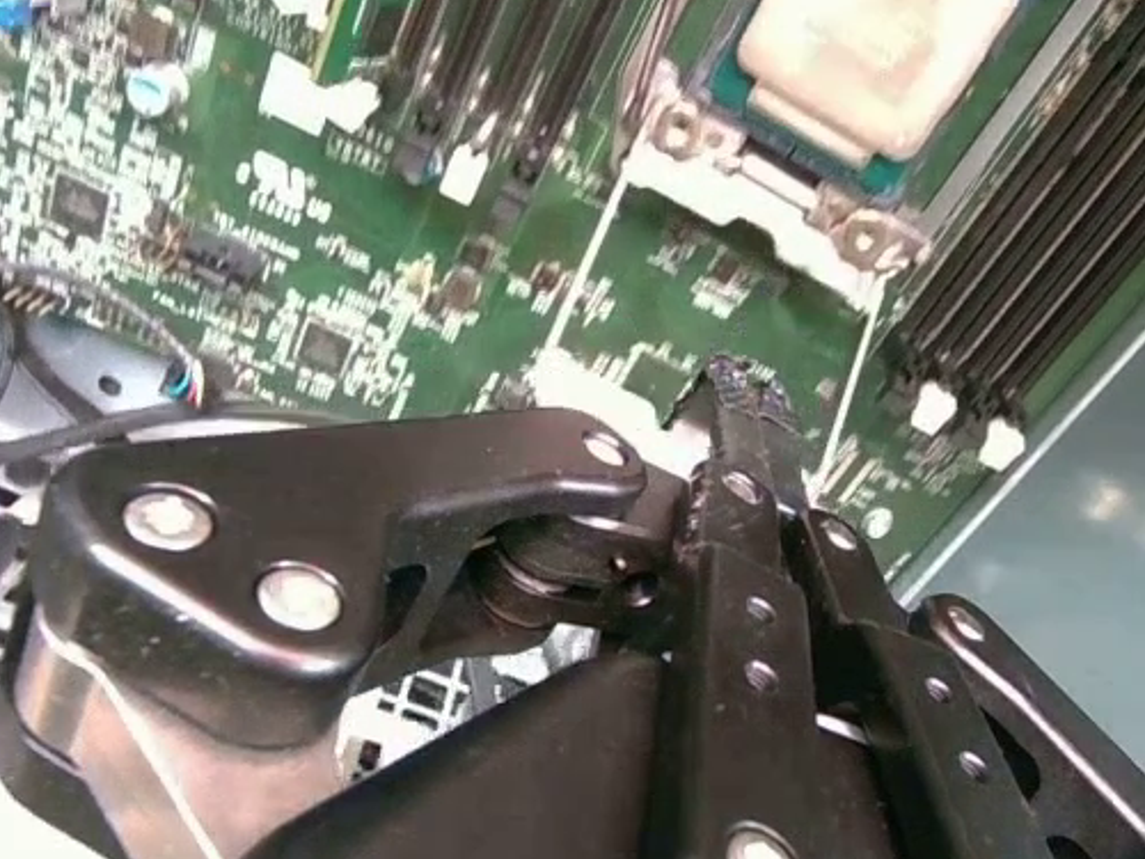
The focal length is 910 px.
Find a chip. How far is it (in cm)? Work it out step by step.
Pixel: (74, 207)
Edges: (52, 199), (109, 215)
Span in the image = √((109 - 52)² + (215 - 199)²) = 59 px
True span ≈ 1.2 cm
Distance from the camera = focal length × true span / span in the image = 910 × 1.2 / 59 = 18.5 cm
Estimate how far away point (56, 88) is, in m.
0.184
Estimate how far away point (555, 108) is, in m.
0.185
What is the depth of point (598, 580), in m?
0.112
